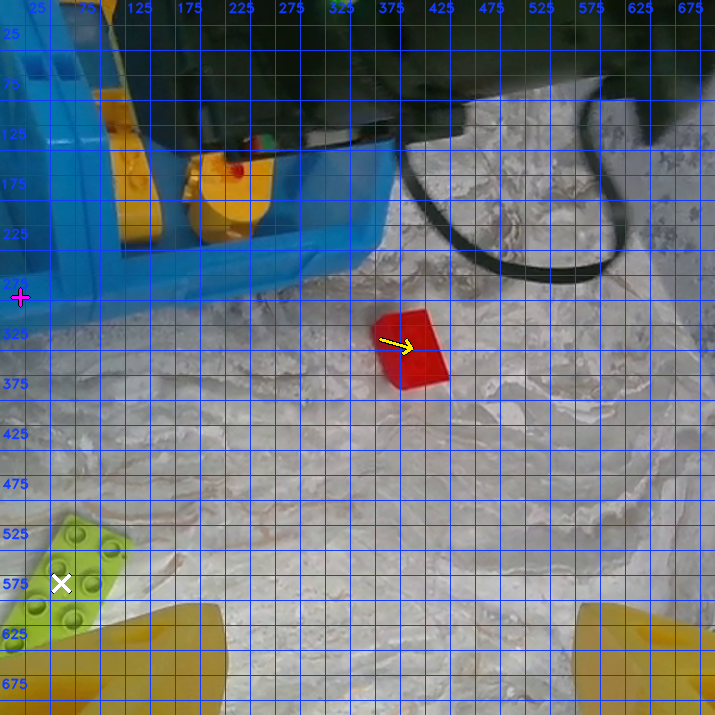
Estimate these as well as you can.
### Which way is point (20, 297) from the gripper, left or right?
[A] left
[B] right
A

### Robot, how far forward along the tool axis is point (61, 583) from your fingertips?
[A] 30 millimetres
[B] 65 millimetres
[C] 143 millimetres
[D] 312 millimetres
C

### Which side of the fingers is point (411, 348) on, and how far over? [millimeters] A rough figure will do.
right: 8 millimetres

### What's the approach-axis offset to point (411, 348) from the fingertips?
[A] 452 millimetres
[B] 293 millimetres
B

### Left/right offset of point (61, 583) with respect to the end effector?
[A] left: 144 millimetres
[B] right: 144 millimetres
A

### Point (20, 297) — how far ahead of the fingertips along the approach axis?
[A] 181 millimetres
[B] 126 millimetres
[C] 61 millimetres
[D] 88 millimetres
A

